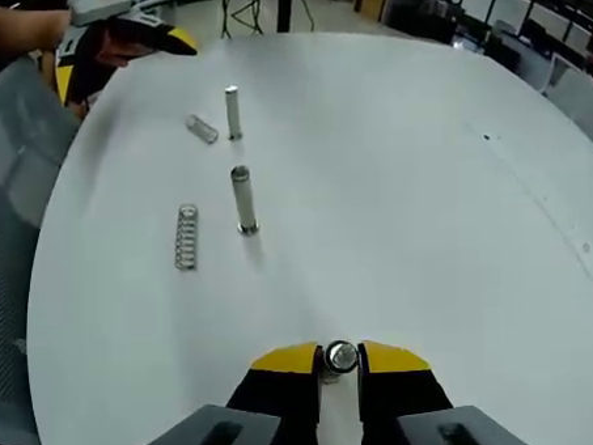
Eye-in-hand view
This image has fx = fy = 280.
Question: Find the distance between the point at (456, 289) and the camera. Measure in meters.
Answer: 0.183 m

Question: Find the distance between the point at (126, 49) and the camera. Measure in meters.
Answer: 0.257 m

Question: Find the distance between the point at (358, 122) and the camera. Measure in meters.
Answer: 0.317 m

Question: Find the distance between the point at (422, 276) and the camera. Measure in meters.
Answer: 0.191 m

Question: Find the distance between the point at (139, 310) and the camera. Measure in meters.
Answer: 0.167 m

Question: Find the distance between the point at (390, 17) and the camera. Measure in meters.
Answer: 3.527 m

